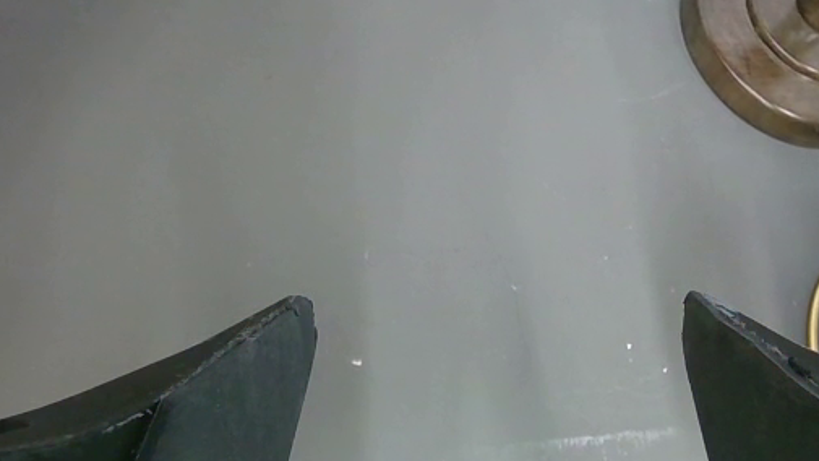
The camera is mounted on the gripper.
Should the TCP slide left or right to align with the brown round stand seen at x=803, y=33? Right
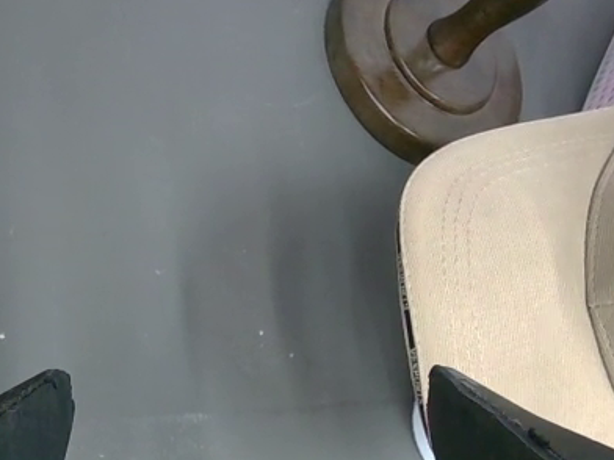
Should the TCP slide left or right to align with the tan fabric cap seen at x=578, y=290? Right
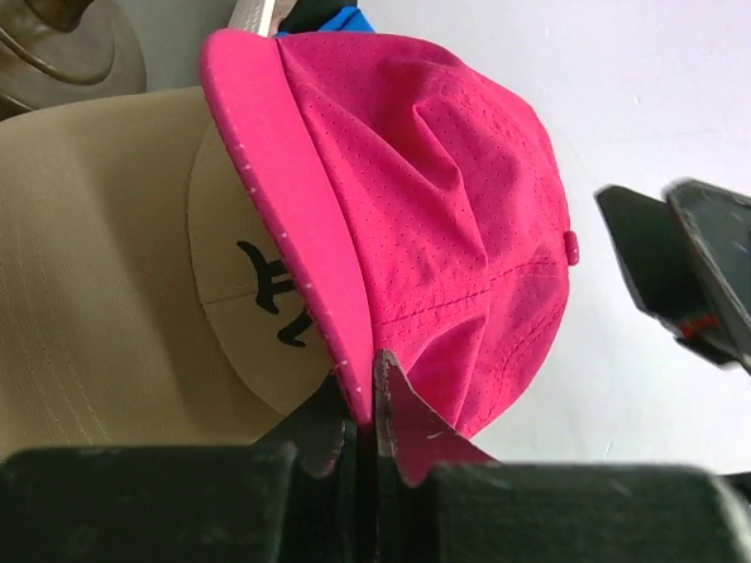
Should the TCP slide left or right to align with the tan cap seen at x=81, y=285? Left
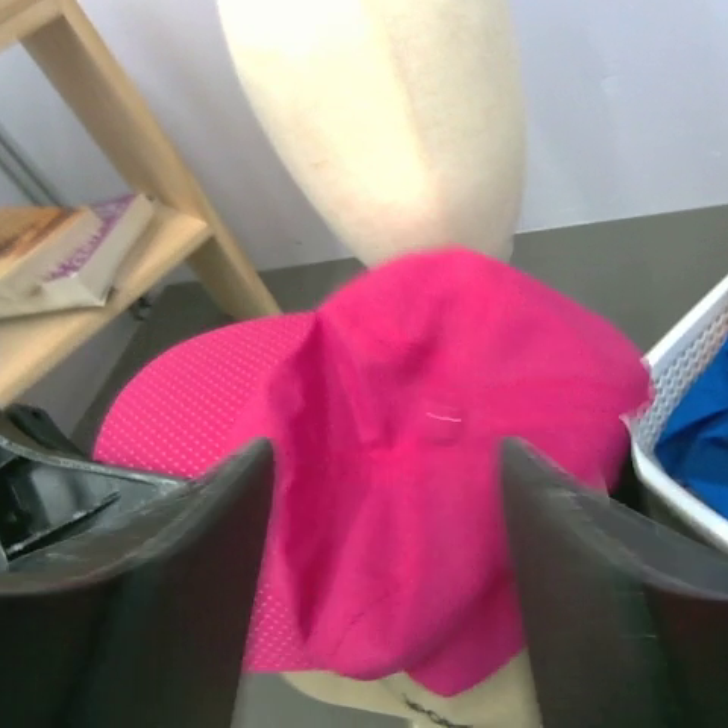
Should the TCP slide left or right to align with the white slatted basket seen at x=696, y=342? Right
